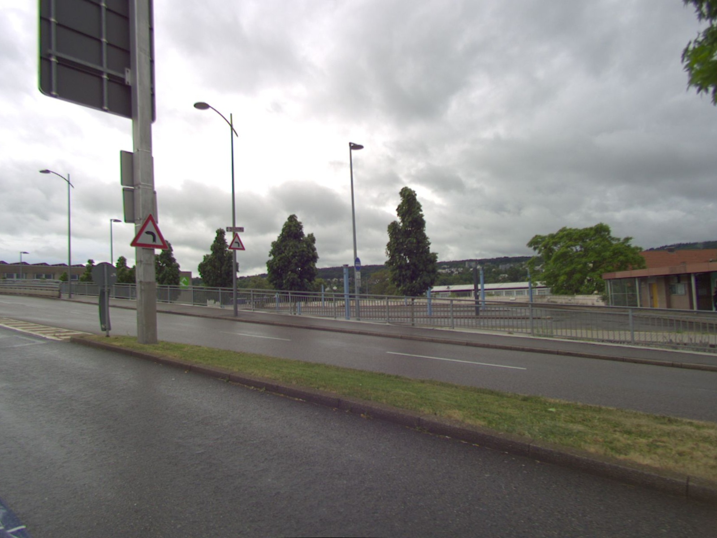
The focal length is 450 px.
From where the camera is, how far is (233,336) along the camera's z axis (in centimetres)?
1284

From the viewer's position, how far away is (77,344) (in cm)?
938

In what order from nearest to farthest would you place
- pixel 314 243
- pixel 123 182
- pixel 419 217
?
pixel 123 182 < pixel 419 217 < pixel 314 243

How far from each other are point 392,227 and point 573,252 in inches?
1511

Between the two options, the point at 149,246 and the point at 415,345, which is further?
the point at 415,345

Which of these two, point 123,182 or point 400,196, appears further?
point 400,196

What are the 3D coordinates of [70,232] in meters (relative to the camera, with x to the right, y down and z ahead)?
(-20.32, -2.51, 30.43)

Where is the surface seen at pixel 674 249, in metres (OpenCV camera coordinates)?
(55.98, -3.28, 82.72)

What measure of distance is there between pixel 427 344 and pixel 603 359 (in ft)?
13.6

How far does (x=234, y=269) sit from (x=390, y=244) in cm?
1087

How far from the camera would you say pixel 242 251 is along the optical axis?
62.1 feet

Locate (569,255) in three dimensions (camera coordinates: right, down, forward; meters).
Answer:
(22.09, -1.37, 48.30)

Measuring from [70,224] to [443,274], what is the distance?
89.9 ft

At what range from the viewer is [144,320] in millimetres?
17482

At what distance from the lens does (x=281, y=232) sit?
67.3 ft

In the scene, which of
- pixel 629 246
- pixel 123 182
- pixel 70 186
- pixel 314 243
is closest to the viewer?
pixel 123 182

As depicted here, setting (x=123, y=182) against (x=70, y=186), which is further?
(x=70, y=186)

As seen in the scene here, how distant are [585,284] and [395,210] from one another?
140 feet

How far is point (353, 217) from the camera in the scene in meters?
19.1

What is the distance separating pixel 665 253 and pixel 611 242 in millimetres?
40349

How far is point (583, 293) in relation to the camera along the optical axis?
48070mm

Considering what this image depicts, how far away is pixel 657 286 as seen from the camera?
36.5m

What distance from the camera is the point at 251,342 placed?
11.8m
